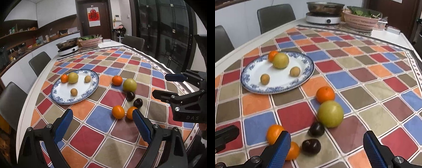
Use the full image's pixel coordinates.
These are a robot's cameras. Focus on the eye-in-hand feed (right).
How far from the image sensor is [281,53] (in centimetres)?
37.6

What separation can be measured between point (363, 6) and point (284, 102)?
79.01 inches

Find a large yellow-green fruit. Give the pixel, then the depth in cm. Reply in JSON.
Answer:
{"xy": [330, 114], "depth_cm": 22.1}

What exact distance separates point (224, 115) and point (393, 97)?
0.421 metres

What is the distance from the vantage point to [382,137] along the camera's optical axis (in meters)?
0.222

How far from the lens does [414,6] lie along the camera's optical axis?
5.166 ft

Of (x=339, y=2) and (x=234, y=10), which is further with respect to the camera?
(x=339, y=2)

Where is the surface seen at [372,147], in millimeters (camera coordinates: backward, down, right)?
(-89, 49, 41)

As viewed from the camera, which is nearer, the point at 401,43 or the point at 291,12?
the point at 401,43

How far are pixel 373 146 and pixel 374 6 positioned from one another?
8.099ft

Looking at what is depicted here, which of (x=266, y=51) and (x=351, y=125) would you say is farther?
(x=266, y=51)

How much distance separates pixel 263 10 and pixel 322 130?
0.998 metres

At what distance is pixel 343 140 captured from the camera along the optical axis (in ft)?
0.721

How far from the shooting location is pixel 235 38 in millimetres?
972

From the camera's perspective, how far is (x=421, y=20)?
145.8cm

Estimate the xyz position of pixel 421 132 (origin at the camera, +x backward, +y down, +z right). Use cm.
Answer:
(-22.4, 10.5, 23.4)

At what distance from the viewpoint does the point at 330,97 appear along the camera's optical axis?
0.272 m

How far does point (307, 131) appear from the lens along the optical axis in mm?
234

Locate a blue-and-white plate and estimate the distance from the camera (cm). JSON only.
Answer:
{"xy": [253, 73], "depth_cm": 36.9}
